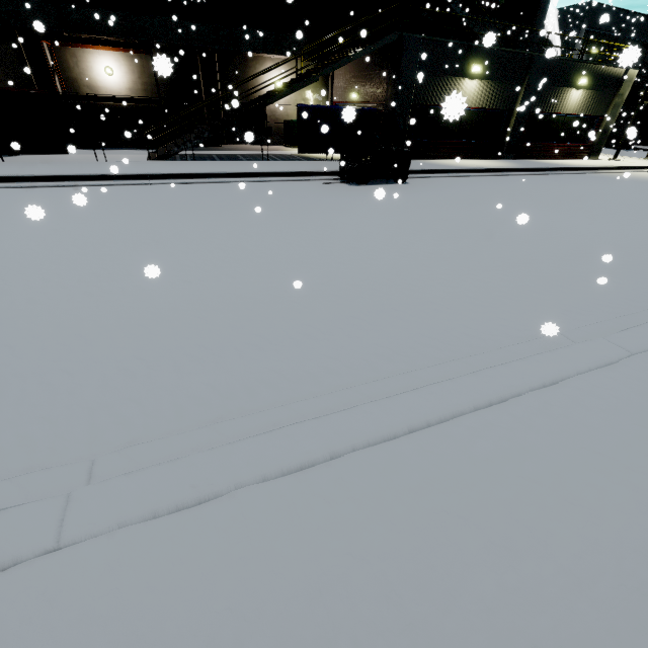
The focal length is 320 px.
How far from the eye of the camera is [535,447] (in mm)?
2396

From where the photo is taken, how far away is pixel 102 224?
7.00m

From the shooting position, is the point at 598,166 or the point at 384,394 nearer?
the point at 384,394

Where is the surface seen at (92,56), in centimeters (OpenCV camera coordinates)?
(-1184, -1370, 1658)

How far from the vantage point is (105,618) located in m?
1.51

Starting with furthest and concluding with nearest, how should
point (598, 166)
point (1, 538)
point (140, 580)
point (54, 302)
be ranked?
point (598, 166), point (54, 302), point (1, 538), point (140, 580)

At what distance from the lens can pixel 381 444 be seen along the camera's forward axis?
92.3 inches

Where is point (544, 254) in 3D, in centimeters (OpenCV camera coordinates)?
(452, -142, 664)

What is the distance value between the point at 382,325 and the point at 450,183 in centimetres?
1151

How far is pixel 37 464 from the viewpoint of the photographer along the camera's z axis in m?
2.40

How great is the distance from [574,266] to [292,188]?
27.2 feet

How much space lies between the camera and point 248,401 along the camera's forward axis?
2.98m

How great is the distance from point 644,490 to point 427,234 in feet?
20.2

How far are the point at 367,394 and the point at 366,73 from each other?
67.1 ft

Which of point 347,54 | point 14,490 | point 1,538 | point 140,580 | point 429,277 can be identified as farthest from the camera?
point 347,54

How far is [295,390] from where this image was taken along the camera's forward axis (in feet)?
10.2

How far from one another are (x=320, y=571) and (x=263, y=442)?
843mm

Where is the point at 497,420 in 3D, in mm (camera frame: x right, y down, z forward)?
(1380, 768, 2574)

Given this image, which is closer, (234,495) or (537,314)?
(234,495)

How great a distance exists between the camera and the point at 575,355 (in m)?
3.29

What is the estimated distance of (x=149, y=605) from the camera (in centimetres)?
154

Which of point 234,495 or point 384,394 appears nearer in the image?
point 234,495

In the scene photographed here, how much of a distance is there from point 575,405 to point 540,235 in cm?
650
